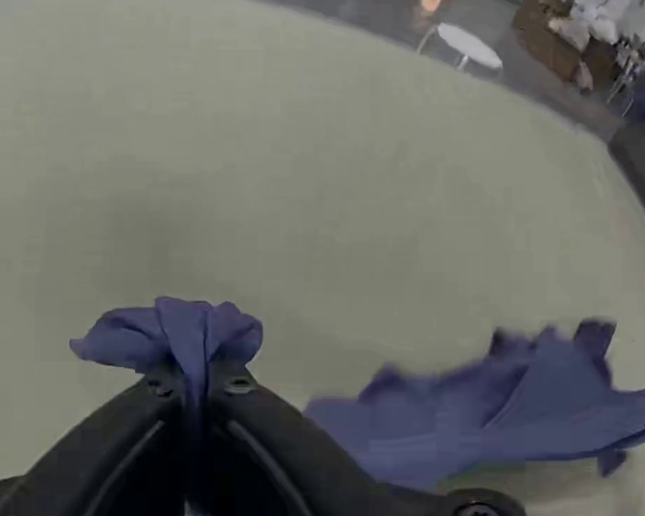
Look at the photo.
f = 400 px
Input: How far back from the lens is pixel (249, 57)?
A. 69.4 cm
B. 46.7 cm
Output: A
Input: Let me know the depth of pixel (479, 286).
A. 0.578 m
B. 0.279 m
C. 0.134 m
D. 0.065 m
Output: A
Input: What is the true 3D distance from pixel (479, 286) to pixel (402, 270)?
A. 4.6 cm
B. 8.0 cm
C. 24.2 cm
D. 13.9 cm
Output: D
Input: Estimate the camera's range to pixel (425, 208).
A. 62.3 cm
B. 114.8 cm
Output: A
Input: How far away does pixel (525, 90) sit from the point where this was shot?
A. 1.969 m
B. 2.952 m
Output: B
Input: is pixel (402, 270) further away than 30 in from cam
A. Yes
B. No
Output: B
